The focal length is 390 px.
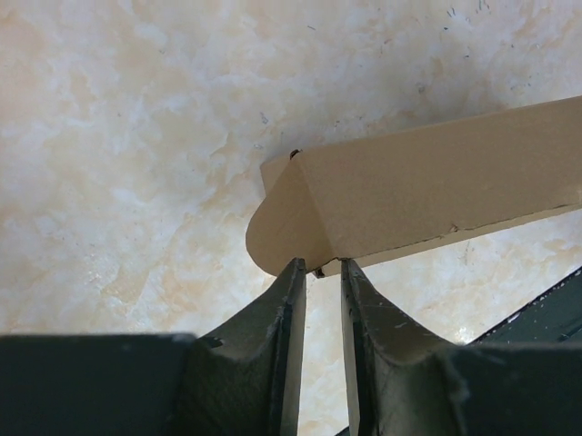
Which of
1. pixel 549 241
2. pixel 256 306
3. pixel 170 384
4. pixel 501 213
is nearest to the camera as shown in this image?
pixel 170 384

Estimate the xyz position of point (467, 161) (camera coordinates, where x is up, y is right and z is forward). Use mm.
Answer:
(25, 77, 165)

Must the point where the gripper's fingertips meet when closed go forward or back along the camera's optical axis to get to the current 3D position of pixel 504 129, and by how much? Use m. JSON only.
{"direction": "forward", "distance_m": 0.025}

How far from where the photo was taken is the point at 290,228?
0.178 metres

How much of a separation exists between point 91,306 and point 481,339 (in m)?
0.389

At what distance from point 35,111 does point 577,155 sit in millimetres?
372

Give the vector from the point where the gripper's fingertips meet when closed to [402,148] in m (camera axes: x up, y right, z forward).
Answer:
(0.050, 0.037, 0.021)

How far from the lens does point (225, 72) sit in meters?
0.342

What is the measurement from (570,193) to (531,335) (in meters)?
0.336

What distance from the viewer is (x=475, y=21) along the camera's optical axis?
1.210 feet

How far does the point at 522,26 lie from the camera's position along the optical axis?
37.7 centimetres

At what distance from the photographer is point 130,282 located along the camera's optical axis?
0.352 metres

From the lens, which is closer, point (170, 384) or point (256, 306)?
point (170, 384)

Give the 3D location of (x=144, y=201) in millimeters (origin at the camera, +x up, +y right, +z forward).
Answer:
(14, -125, 346)

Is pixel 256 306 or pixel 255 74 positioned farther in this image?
pixel 255 74

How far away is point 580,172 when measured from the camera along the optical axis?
0.163 m

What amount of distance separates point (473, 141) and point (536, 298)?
0.341 meters

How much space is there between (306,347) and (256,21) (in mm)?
303

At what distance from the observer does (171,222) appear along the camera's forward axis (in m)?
0.351

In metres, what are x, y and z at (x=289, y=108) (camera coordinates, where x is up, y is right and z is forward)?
(0.098, -0.001, 0.354)

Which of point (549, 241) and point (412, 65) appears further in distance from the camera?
point (549, 241)

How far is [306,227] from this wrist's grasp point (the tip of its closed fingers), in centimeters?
2.2

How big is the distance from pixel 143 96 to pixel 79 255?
0.144 meters

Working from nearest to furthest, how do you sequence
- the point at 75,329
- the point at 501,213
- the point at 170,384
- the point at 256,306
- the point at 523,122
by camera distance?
the point at 170,384 → the point at 256,306 → the point at 501,213 → the point at 523,122 → the point at 75,329

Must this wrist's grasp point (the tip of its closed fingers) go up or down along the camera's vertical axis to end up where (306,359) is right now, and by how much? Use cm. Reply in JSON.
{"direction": "down", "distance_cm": 12.0}

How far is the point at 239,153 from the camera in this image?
0.352 metres

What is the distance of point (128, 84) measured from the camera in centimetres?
33.2
